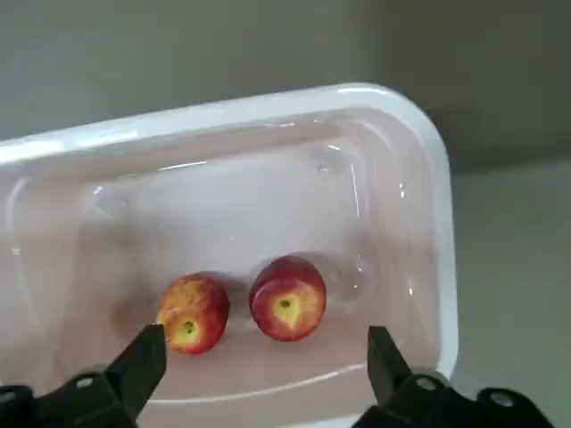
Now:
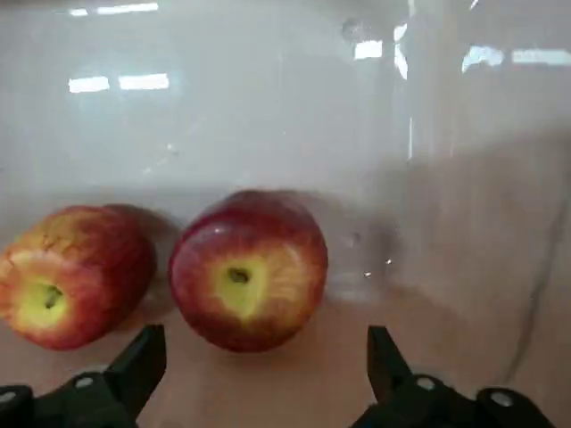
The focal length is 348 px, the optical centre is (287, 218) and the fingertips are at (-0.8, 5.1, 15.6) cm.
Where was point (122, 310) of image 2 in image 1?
[223, 329]
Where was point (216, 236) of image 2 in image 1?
[272, 286]
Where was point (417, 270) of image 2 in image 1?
[373, 288]
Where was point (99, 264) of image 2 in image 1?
[213, 307]
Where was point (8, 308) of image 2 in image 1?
[169, 336]
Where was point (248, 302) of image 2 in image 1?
[291, 316]
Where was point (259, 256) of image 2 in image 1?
[294, 293]
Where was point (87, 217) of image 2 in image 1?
[200, 283]
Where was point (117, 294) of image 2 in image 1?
[220, 321]
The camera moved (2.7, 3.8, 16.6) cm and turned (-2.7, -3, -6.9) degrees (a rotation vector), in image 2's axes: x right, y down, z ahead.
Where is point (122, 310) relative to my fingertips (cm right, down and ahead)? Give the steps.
Match in image 1: (223, 329)
Lens distortion: small
Corrected for the turn = (223, 329) rotated by (2.7, 3, 6.9) degrees = (231, 303)
Disparity in x = 231 - 122 = 109 px
Pixels from centre = 231 - 287 = -56 px
Depth = (focal length * move right - pixels from centre * move ahead) / disparity = (348 * 2.7 - (-56) * 16.6) / 109 = (939.6 - (-929.6)) / 109 = 1869.2 / 109 = 17.1 cm
Right of the camera = (x - centre x) * depth / focal length = (122 - 287) * 17.1 / 348 = -8.1 cm
Down from the camera = (y - centre y) * depth / focal length = (310 - 218) * 17.1 / 348 = 4.5 cm
Offset = (right, down, depth) - fingertips = (-8.1, 4.5, 17.1) - (-0.8, 5.1, 15.6) = (-7.3, -0.6, 1.5) cm
Would the fingertips close on that exact spot? no
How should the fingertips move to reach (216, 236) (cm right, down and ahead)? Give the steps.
Match in image 1: (272, 286)
Lens distortion: small
Corrected for the turn = (272, 286) rotated by (2.7, 3, 6.9) degrees = (283, 268)
Disparity in x = 283 - 216 = 67 px
Pixels from centre = 283 - 287 = -4 px
Depth = (focal length * move right - pixels from centre * move ahead) / disparity = (348 * 2.7 - (-4) * 16.6) / 67 = (939.6 - (-66.4)) / 67 = 1006 / 67 = 15.0 cm
Right of the camera = (x - centre x) * depth / focal length = (216 - 287) * 15.0 / 348 = -3.1 cm
Down from the camera = (y - centre y) * depth / focal length = (236 - 218) * 15.0 / 348 = 0.8 cm
Offset = (right, down, depth) - fingertips = (-3.1, 0.8, 15.0) - (-0.8, 5.1, 15.6) = (-2.3, -4.3, -0.6) cm
Would the fingertips close on that exact spot? no
